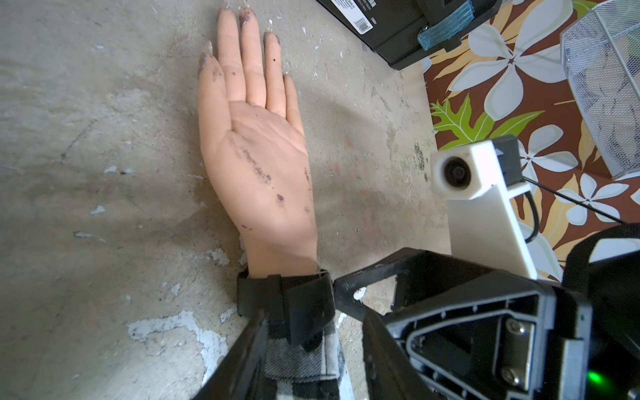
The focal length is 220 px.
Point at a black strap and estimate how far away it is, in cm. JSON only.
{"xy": [296, 299], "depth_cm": 11.8}
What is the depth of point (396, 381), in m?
0.06
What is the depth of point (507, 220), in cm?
13.5
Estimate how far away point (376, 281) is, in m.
0.15
